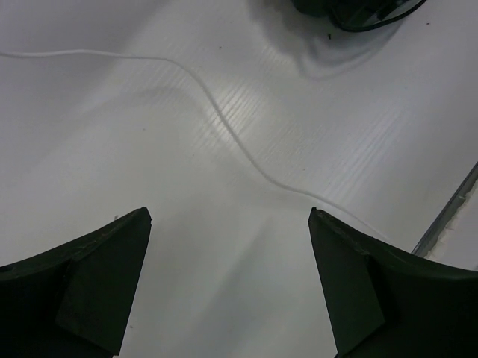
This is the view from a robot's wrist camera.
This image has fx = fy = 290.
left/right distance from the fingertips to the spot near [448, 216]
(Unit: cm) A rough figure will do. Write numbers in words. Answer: Right: twenty centimetres
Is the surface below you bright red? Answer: No, it's whitish-grey.
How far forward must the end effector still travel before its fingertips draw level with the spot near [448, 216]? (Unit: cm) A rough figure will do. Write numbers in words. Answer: Seven centimetres
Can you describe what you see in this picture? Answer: Your two dark gripper fingers are over a dim, pale surface with a thin whitish cord curving across it, a dark object with a black cable at the top, and a dark strip along the right edge.
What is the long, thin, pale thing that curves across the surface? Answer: It looks like a thin white cord or cable.
